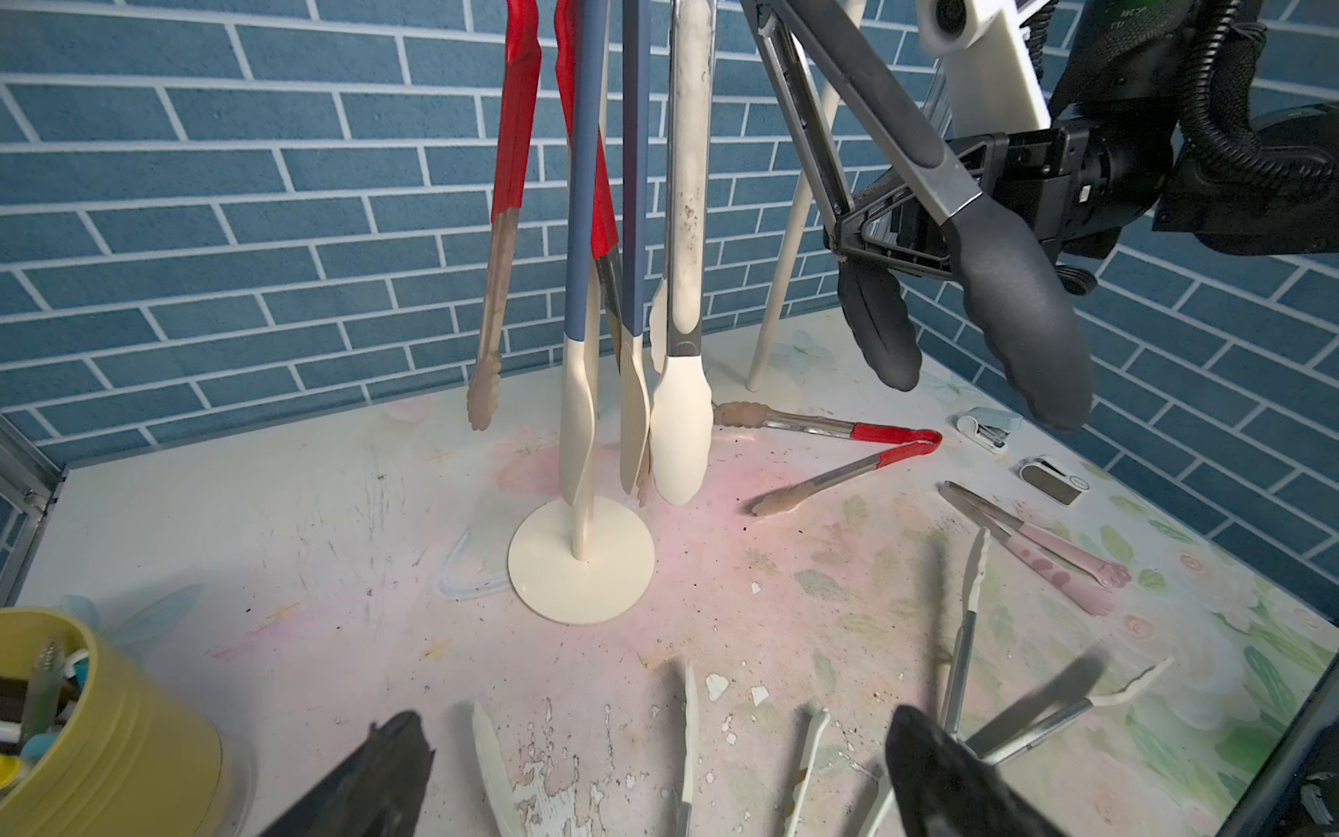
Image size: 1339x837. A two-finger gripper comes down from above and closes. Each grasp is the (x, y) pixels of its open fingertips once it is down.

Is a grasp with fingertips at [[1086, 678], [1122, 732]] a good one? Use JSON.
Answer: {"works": true}

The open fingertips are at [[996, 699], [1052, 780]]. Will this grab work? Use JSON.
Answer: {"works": false, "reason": "off_balance"}

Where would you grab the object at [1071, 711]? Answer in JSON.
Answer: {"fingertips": [[1066, 687], [1103, 733]]}

